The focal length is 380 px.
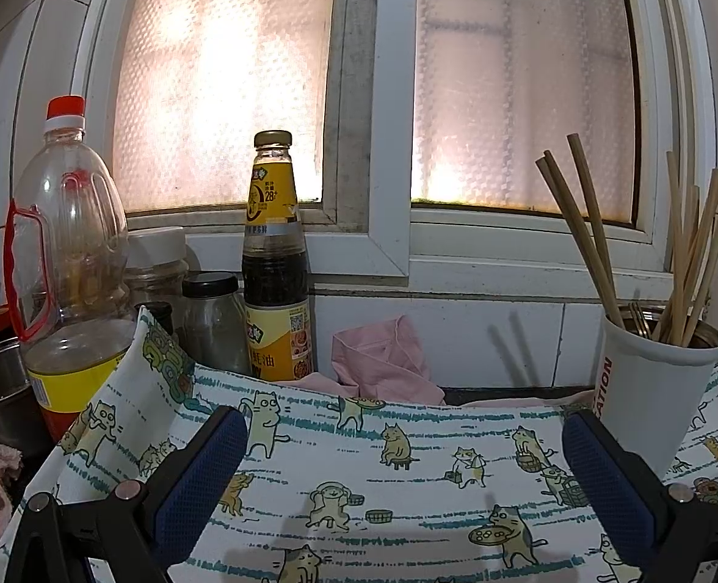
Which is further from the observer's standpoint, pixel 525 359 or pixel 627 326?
pixel 525 359

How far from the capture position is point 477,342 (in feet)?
1.105

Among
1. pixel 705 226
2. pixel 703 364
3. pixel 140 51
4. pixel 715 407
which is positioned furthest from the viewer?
pixel 140 51

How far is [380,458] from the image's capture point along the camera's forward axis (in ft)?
0.808

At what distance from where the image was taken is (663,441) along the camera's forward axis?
158 mm

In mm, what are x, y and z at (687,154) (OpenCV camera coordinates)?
(371, -165, 287)

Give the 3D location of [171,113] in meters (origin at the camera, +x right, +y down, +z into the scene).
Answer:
(-0.225, -0.207, 0.366)

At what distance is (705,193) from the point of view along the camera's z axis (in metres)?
0.272

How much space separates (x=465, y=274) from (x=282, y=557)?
0.912 feet

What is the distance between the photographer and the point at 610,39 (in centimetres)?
31.4

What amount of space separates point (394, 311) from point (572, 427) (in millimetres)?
253

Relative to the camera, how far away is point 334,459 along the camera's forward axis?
0.800 ft

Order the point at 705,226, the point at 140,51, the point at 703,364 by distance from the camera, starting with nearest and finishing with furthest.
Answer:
1. the point at 703,364
2. the point at 705,226
3. the point at 140,51

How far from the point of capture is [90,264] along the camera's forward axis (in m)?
0.203

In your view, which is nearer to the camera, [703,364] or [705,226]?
[703,364]

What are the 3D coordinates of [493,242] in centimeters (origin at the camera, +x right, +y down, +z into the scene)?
(14.2, -5.3, 38.1)

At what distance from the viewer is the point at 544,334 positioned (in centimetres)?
32.7

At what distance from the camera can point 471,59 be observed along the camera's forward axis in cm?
35.6

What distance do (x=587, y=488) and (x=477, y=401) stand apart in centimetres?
22.8

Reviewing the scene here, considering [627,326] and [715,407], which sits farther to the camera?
[715,407]

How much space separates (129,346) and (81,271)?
60 mm

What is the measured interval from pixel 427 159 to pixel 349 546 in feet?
1.230

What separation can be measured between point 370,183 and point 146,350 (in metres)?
0.227
